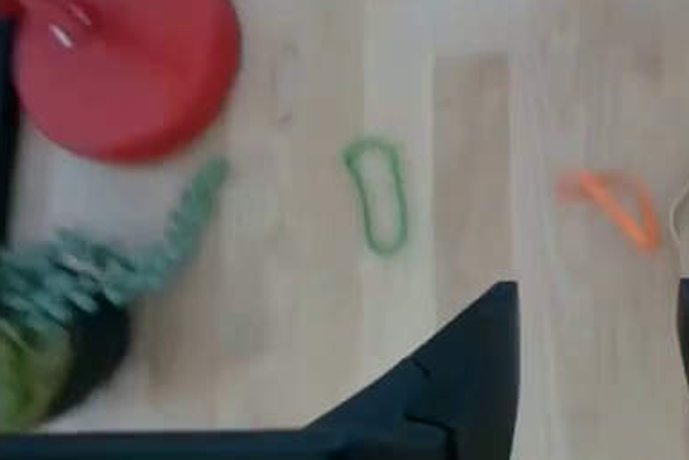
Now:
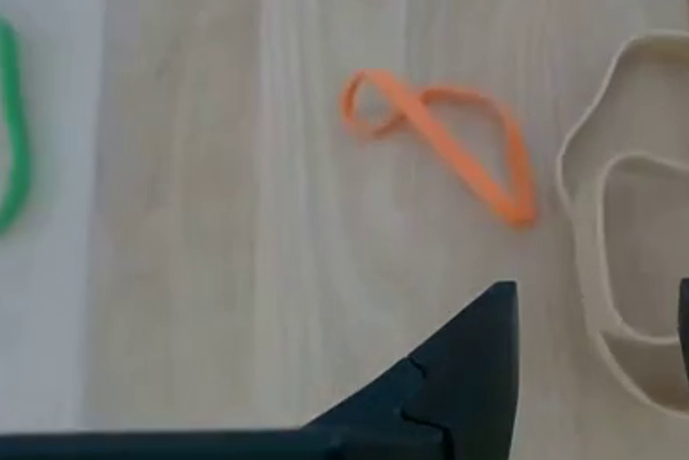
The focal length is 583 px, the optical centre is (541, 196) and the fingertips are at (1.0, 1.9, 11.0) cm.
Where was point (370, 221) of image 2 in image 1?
[570, 249]
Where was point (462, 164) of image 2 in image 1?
[618, 219]
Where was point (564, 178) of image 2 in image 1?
[674, 225]
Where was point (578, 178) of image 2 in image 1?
[681, 224]
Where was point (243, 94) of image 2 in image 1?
[503, 181]
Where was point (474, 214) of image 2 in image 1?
[624, 245]
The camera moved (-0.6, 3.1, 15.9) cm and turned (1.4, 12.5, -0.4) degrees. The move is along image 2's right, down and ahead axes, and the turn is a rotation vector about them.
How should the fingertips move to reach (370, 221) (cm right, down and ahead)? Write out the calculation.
In image 1: (570, 249)
Lens distortion: small
With the camera's turn undone = (570, 249) rotated by (-1.4, -12.5, 0.4) degrees = (441, 264)
Parallax in x = 441 - 370 = 71 px
Pixels from centre = 441 - 541 = -100 px
Depth = (focal length × move right - pixels from centre × move ahead) / parallax = (583 × (-0.6) - (-100) × 15.9) / 71 = (-349.8 - (-1590)) / 71 = 1240.2 / 71 = 17.5 cm
Right of the camera = (x - centre x) × depth / focal length = (370 - 541) × 17.5 / 583 = -5.1 cm
Down from the camera = (y - centre y) × depth / focal length = (221 - 196) × 17.5 / 583 = 0.8 cm
Offset = (right, down, depth) - fingertips = (-5.1, 0.8, 17.5) - (1.0, 1.9, 11.0) = (-6.1, -1.1, 6.5) cm
Between the fingers? no
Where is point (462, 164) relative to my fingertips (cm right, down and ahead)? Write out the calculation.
In image 1: (618, 219)
Lens distortion: small
With the camera's turn undone = (618, 219) rotated by (-1.4, -12.5, 0.4) degrees = (490, 233)
Parallax in y = 233 - 164 = 69 px
Pixels from centre = 233 - 196 = 37 px
Depth = (focal length × move down - pixels from centre × move ahead) / parallax = (583 × 3.1 - 37 × 15.9) / 69 = (1807.3 - 588.3) / 69 = 1219 / 69 = 17.7 cm
Right of the camera = (x - centre x) × depth / focal length = (462 - 541) × 17.7 / 583 = -2.4 cm
Down from the camera = (y - centre y) × depth / focal length = (164 - 196) × 17.7 / 583 = -1.0 cm
Offset = (right, down, depth) - fingertips = (-2.4, -1.0, 17.7) - (1.0, 1.9, 11.0) = (-3.4, -2.9, 6.7) cm
Between the fingers? no
